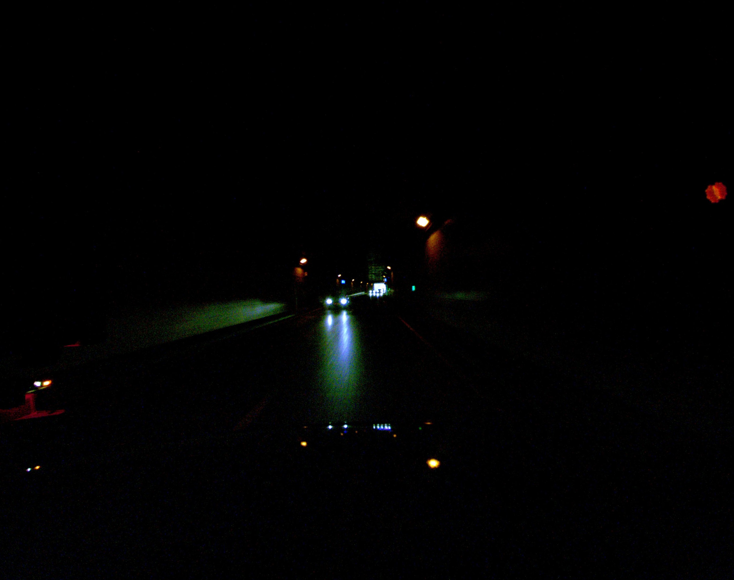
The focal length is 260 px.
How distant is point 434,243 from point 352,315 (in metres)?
8.35

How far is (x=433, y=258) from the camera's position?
1085 centimetres

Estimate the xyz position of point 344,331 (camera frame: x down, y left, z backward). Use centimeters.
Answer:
(159, 97, -1055)

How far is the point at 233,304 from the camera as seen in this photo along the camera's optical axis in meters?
11.5

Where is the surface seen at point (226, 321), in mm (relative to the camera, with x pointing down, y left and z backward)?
(1184, 5991, -10884)

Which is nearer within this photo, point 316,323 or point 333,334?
point 333,334

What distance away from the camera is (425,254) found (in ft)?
40.5

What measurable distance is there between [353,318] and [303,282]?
30.9 ft

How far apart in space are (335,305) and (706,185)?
20810mm

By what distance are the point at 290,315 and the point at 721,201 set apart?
16706 mm

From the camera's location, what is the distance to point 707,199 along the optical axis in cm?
201

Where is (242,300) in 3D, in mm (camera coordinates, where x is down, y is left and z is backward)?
(375, 5992, -12297)

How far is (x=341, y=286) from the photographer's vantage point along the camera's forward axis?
4852cm

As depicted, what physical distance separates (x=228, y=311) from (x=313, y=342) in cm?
497

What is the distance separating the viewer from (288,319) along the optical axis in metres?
15.8

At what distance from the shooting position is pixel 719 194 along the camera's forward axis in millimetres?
1941

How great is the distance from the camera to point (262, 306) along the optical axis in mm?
14510

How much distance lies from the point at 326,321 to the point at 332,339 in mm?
5422

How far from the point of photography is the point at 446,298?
30.0 ft
